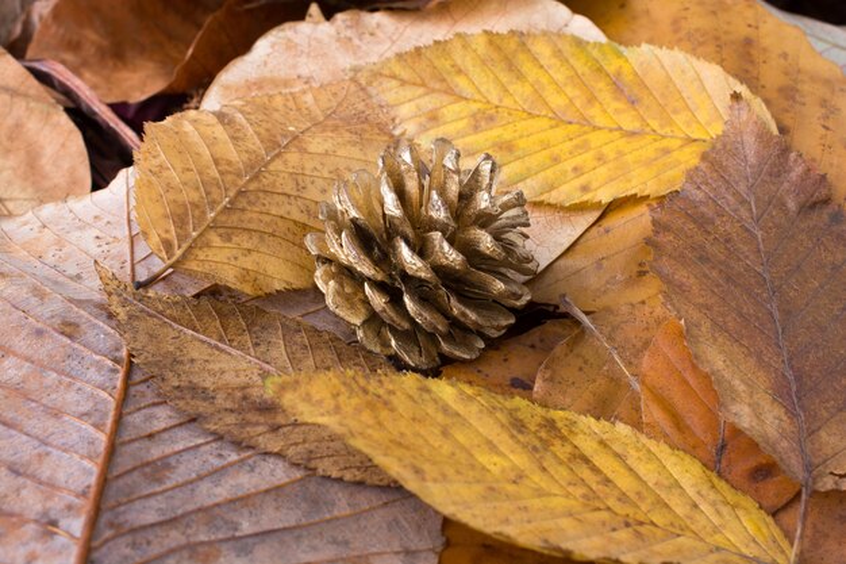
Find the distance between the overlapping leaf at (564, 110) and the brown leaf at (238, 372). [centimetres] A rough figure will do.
The Euclidean distance from the overlapping leaf at (564, 110) to the brown leaf at (238, 372) measures 9 cm.

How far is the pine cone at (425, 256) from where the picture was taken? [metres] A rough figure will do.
The distance between the lens and the pine cone at (425, 256) is 0.25 m.

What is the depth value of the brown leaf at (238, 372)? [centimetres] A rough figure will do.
Along the camera's viewing axis, the brown leaf at (238, 372) is 24 cm out.

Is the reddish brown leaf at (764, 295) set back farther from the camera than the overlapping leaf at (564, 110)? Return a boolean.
False

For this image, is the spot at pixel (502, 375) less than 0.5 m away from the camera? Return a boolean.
True

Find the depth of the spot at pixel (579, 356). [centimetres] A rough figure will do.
From the viewpoint of this photo, the spot at pixel (579, 356) is 25 cm away.

